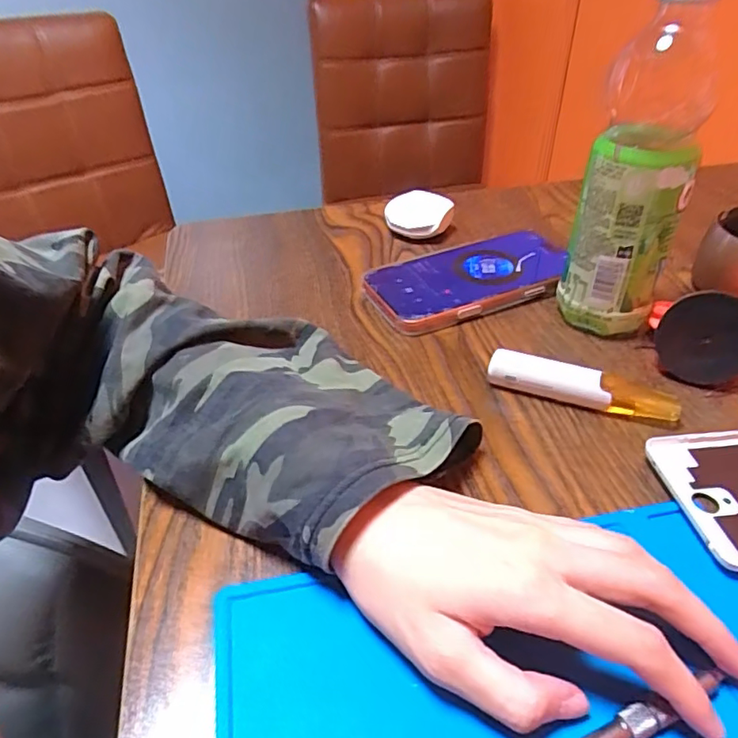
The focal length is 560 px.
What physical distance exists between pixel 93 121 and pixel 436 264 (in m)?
0.94

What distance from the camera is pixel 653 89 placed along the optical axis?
0.31m

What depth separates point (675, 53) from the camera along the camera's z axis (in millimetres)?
297

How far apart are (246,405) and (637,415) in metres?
0.22

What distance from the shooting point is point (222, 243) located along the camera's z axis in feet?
1.66

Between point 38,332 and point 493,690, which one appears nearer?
point 493,690

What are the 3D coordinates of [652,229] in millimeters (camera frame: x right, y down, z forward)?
(167, -82, 329)

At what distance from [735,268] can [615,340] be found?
0.11 meters

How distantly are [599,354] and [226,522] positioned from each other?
26.1 centimetres

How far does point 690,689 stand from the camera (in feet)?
0.60

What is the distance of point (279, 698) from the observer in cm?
21.2

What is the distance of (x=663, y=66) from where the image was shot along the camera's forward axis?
30.1 centimetres

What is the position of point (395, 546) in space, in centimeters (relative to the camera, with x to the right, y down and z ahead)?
(1.0, 6.9, 21.8)

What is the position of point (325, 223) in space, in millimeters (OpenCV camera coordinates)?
(-41, -139, 535)

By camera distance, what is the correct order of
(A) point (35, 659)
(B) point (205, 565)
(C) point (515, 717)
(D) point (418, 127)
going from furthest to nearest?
(D) point (418, 127) > (A) point (35, 659) > (B) point (205, 565) > (C) point (515, 717)

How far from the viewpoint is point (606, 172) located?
323mm

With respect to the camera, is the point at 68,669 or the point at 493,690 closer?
the point at 493,690

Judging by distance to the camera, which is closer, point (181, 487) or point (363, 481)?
point (363, 481)

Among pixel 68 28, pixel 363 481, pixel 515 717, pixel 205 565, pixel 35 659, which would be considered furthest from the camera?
pixel 68 28

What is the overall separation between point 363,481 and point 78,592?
304 millimetres

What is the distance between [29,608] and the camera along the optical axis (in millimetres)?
401

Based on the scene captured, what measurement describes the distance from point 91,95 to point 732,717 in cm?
125.7

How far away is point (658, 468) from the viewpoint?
286 millimetres
